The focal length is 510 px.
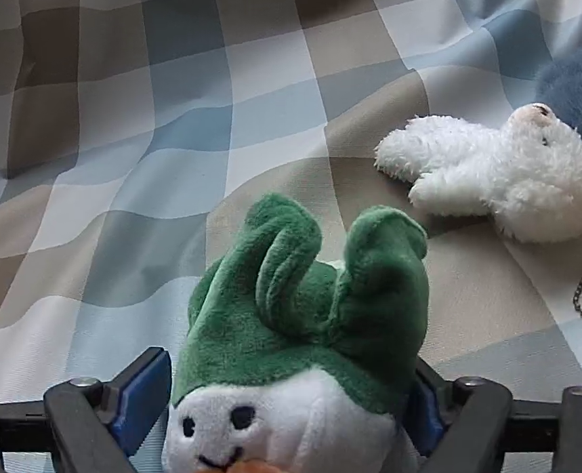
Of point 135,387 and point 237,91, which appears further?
point 237,91

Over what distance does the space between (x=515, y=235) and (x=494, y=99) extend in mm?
134

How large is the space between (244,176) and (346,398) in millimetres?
191

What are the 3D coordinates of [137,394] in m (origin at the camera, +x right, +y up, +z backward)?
(-0.036, -0.037, -0.110)

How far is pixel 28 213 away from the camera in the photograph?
11.28 inches

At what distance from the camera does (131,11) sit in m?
0.374

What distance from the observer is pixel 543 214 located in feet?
0.537

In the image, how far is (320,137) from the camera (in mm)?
255

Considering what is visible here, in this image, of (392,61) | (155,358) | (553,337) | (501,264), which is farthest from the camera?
(392,61)

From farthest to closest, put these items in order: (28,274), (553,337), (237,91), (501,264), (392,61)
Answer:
(237,91) → (392,61) → (28,274) → (501,264) → (553,337)

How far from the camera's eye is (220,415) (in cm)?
9.8

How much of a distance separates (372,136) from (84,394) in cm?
19.8

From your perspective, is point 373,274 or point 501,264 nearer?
point 373,274

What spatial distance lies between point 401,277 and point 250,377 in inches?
1.47

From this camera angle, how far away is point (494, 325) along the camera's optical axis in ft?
0.536

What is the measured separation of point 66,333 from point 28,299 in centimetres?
4.5

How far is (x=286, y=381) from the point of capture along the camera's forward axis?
0.101 m

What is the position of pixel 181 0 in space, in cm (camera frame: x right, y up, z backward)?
(-8.8, 19.3, -37.4)

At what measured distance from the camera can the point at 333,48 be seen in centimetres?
35.7

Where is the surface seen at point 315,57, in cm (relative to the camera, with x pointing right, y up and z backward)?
(1.8, 13.1, -35.7)

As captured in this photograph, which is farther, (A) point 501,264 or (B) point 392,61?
(B) point 392,61

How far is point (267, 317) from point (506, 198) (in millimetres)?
112

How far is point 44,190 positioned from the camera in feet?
0.991
